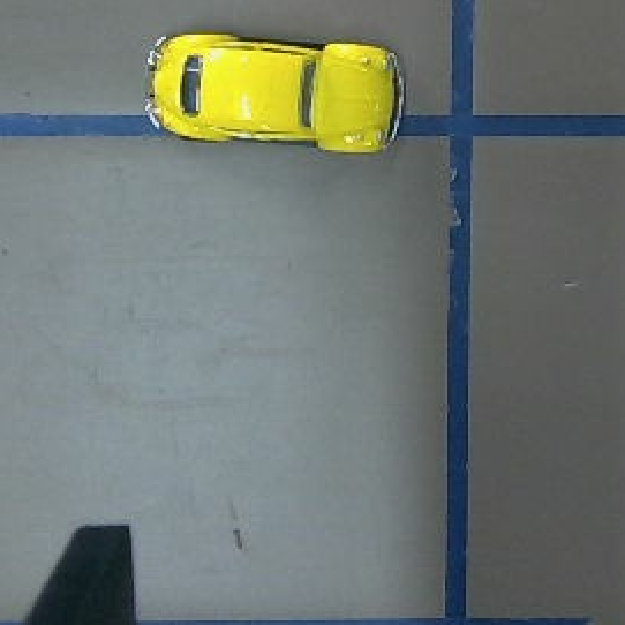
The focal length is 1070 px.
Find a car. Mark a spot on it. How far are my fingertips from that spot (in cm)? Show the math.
Where the fingertips would meet: at (451, 551), depth: about 16.0 cm
Car: at (215, 84), depth: about 45.3 cm
Ahead = object depth - fingertip depth = 45.3 - 16.0 = 29.3 cm
Right of the fingertips: about -7.7 cm
Down from the fingertips: about -9.3 cm
Distance = sqrt(ahead^2 + right^2 + down^2) = sqrt(29.3^2 + (-7.7)^2 + (-9.3)^2) = 31.7 cm
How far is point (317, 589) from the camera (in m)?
0.51
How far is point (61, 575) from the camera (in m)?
0.13
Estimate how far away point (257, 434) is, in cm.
50.1
